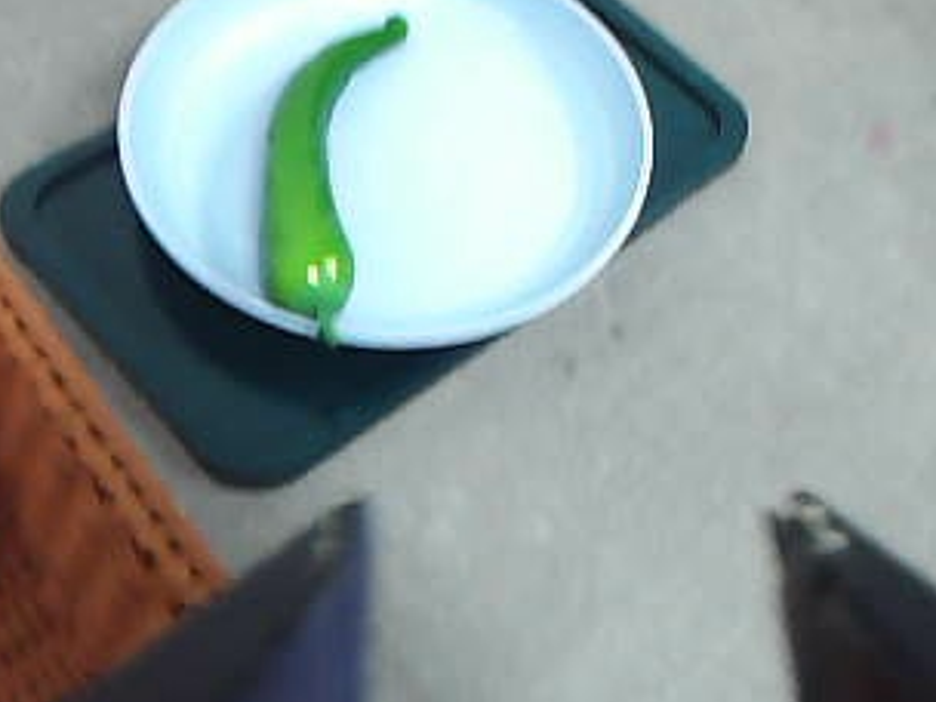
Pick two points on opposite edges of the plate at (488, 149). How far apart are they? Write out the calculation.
Physical span: about 20.2 cm
Edge pixels: (118, 140), (651, 140)
Span in the image = 651 - 118 = 533 px
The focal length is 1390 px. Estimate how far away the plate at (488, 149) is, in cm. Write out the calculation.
Depth = focal length * physical span / span in the image = 1390 * 20.2 / 533 = 52.7 cm
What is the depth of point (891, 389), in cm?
52.1
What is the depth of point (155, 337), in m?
0.491
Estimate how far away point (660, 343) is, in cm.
52.1
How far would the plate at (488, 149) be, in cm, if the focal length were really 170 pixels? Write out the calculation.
Depth = focal length * physical span / span in the image = 170 * 20.2 / 533 = 6.4 cm
